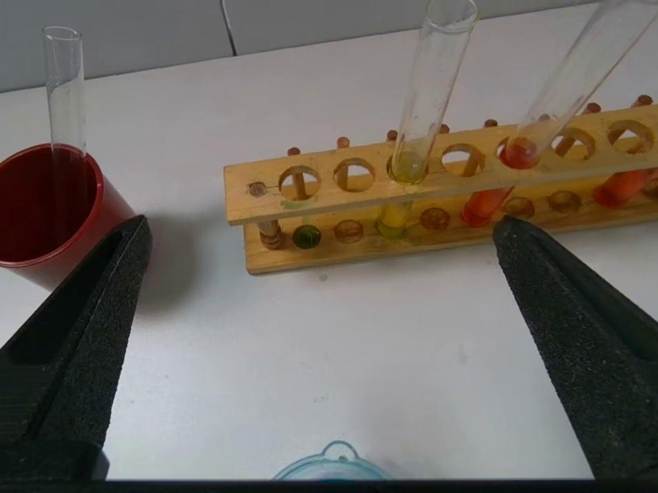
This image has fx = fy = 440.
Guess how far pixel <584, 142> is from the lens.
The depth is 0.253 metres.
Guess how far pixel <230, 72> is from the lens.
The depth is 0.400 metres.
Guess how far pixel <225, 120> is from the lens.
The depth is 0.376 metres.
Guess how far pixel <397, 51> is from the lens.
The depth is 0.405 metres.
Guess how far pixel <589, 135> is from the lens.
The depth is 0.251 metres.
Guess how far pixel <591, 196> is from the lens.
The depth is 0.322 metres.
